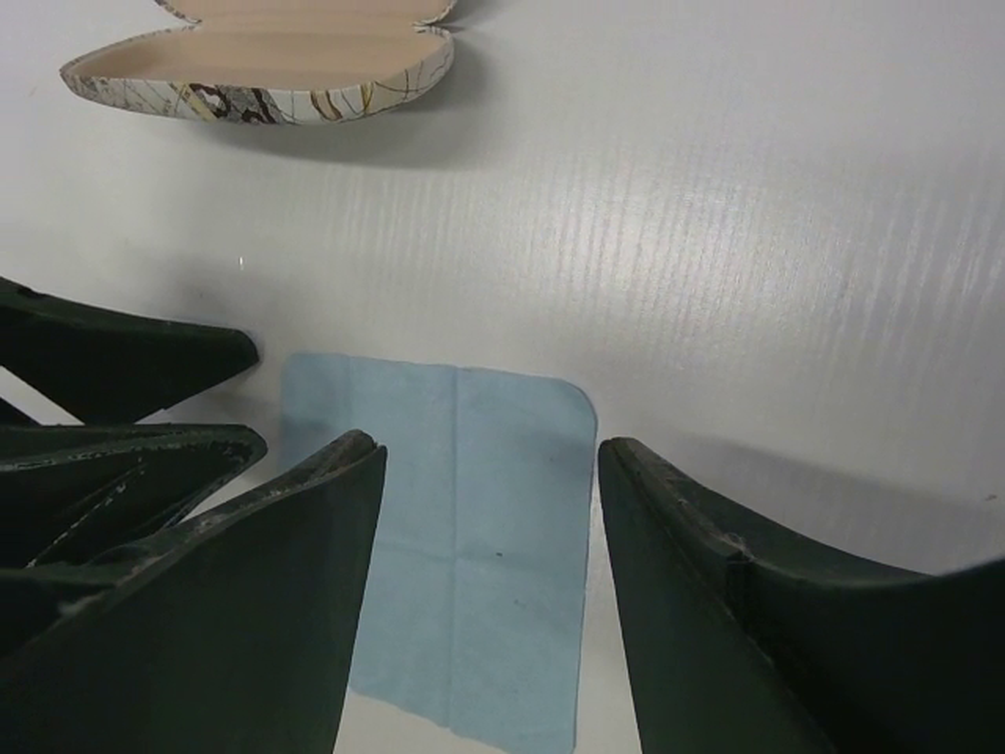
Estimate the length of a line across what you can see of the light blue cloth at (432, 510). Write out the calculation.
True size ≈ 13.5 cm
Edges: (418, 713), (442, 367)
Apparent size = √((442 - 418)² + (713 - 367)²) = 347 px
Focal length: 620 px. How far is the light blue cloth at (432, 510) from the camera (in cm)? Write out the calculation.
Depth = focal length × true size / apparent size = 620 × 13.5 / 347 = 24.1 cm
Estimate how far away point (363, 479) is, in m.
0.133
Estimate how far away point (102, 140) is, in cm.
30.3
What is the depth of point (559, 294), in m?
0.199
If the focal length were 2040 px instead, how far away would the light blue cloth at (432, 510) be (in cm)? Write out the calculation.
Depth = focal length × true size / apparent size = 2040 × 13.5 / 347 = 79.4 cm
